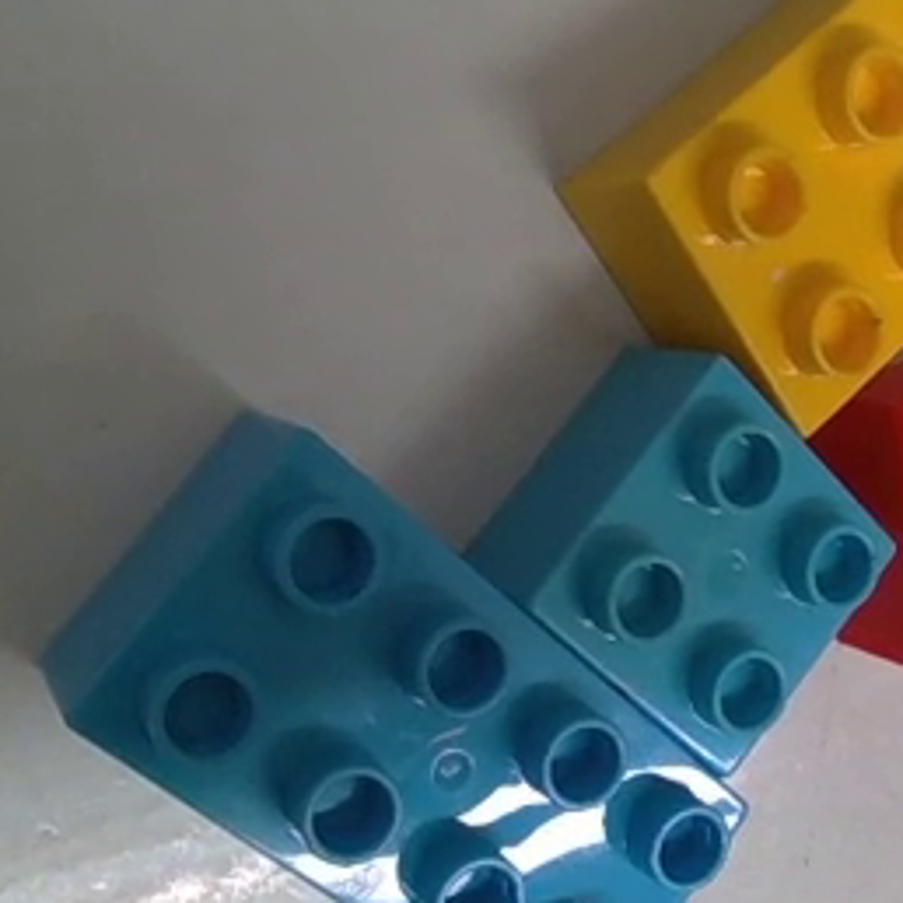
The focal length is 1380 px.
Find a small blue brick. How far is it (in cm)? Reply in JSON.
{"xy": [680, 537], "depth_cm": 13.7}
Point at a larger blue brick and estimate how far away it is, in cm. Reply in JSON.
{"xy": [292, 656], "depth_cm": 12.0}
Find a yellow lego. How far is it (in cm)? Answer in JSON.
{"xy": [827, 183], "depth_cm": 13.7}
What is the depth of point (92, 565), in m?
0.130
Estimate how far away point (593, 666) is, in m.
0.136
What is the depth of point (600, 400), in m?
0.147
